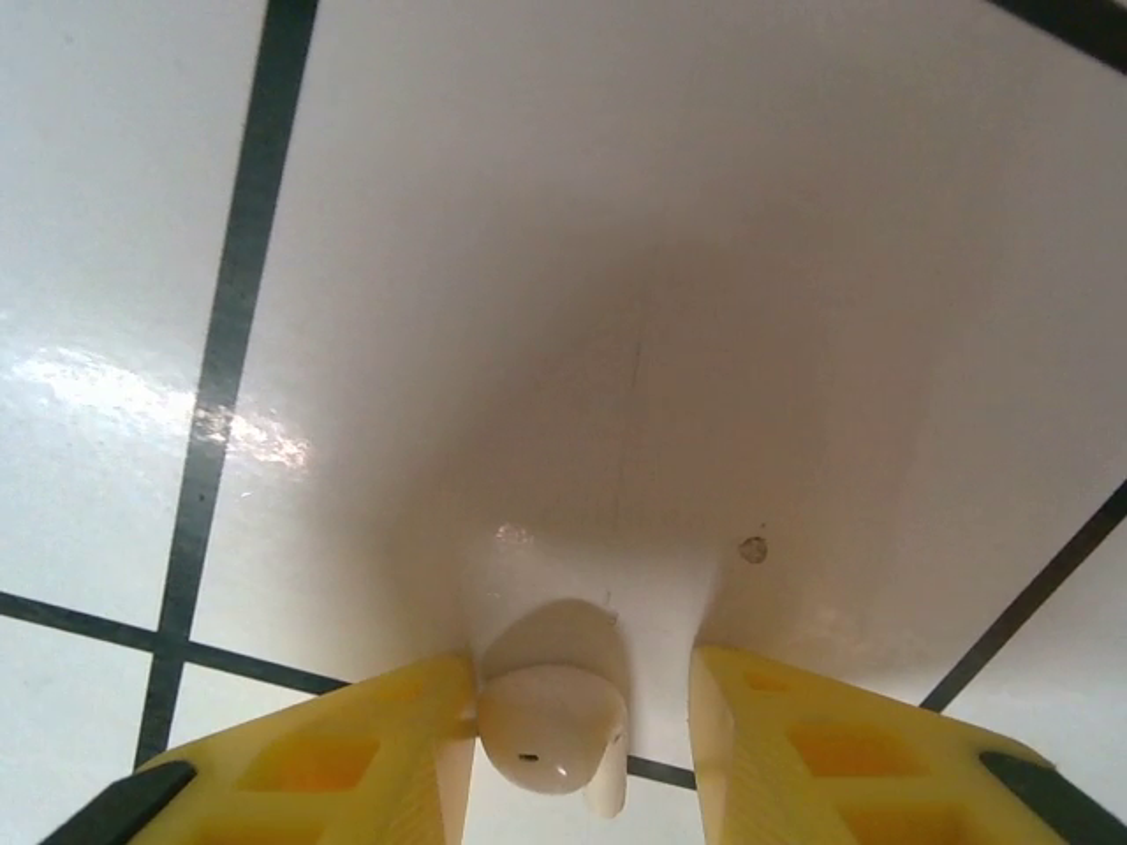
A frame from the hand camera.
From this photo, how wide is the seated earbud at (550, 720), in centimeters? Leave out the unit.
1.5
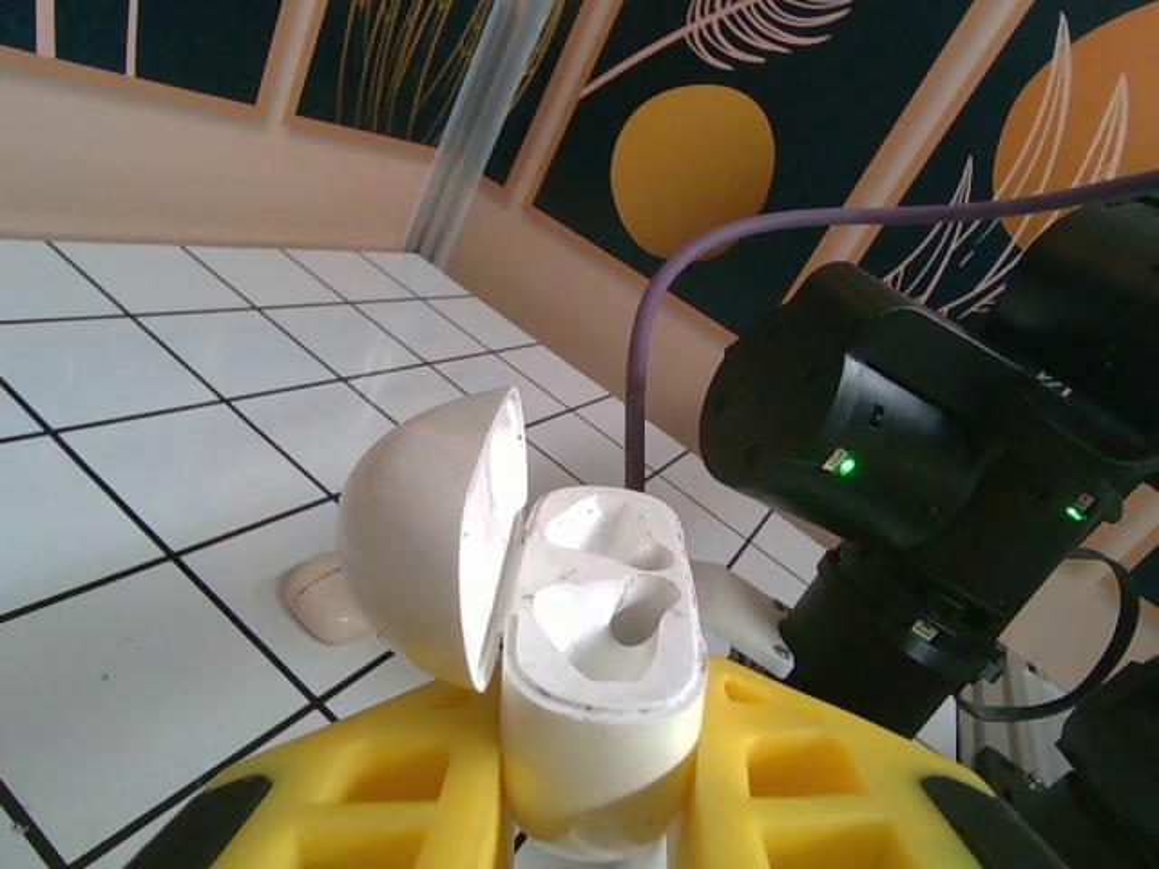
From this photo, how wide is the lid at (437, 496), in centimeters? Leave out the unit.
1.8
